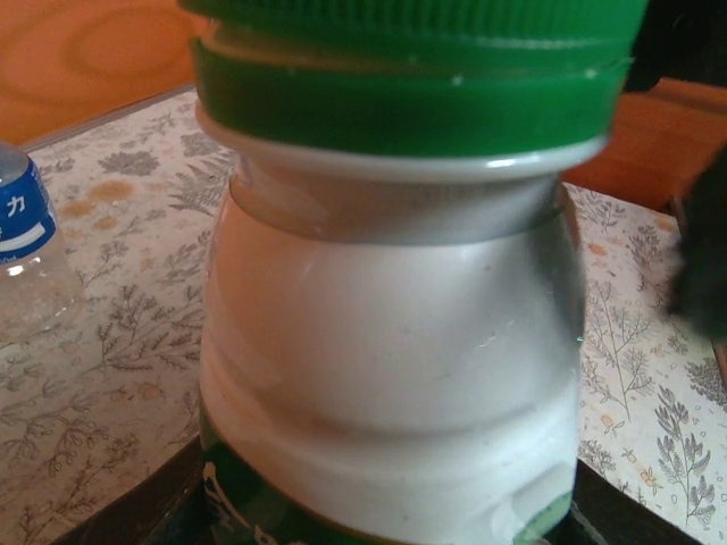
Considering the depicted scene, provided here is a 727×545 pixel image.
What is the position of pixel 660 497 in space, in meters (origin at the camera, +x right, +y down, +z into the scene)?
(0.188, 0.144, 0.278)

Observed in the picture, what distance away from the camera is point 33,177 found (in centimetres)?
25.1

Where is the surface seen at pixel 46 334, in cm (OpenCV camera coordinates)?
(-22.1, 4.4, 30.5)

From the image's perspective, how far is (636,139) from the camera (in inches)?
23.32

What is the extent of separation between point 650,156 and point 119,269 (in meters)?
0.656

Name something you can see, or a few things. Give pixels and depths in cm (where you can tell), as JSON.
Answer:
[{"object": "white bottle", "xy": [392, 341], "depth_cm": 4.0}, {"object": "green cap", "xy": [409, 80]}, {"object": "clear bottle", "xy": [23, 250]}]

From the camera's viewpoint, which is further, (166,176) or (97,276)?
(166,176)

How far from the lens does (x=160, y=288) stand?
13.86 inches

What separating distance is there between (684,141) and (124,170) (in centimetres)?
68.9

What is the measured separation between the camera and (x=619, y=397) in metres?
0.335

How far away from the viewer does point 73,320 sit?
1.040 feet

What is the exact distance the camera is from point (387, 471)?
0.039m

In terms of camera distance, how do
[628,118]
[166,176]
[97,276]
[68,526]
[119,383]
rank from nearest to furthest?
1. [68,526]
2. [119,383]
3. [97,276]
4. [166,176]
5. [628,118]

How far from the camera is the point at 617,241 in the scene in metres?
0.510

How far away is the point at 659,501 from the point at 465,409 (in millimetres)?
324

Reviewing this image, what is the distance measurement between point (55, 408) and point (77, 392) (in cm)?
1.4

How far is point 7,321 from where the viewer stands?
0.299 m
